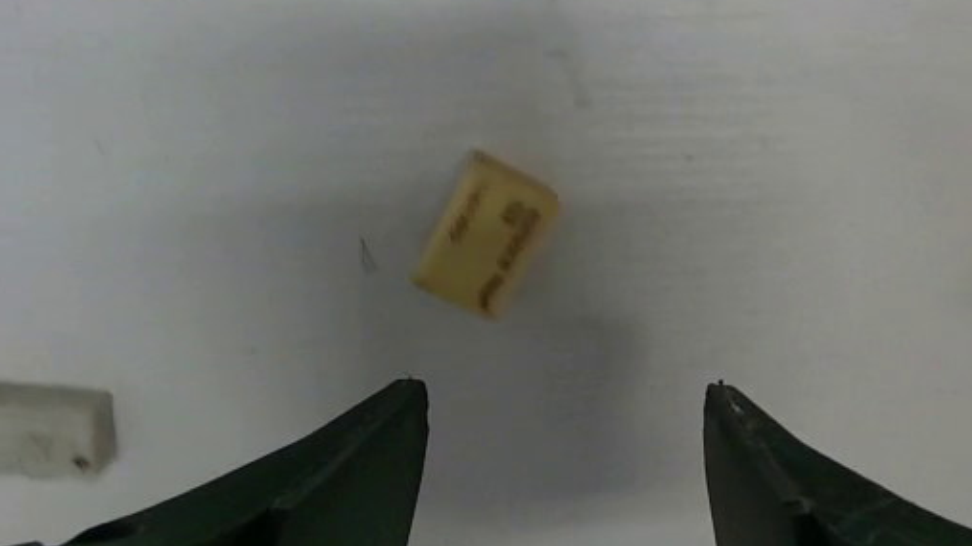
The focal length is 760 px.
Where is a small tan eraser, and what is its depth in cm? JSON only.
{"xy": [499, 213], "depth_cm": 16.5}
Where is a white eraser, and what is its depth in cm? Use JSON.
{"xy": [52, 432], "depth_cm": 17.9}
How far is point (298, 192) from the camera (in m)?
0.171
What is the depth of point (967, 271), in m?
0.197
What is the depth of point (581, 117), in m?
0.171
